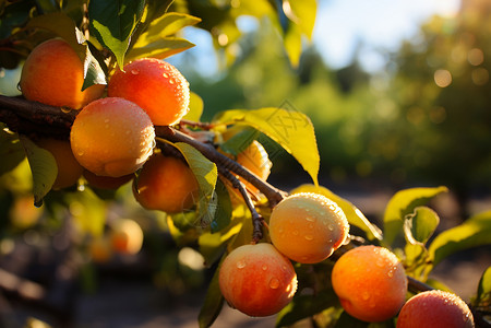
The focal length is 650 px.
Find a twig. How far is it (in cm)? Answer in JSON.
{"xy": [248, 202], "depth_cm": 39.4}
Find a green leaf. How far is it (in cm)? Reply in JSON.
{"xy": [282, 132], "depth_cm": 42.6}
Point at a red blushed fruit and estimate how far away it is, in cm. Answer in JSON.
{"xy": [153, 89], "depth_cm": 38.4}
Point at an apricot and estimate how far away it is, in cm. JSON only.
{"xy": [57, 77], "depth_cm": 37.9}
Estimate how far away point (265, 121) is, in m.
0.425
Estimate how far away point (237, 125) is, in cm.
45.0
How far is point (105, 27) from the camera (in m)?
0.363
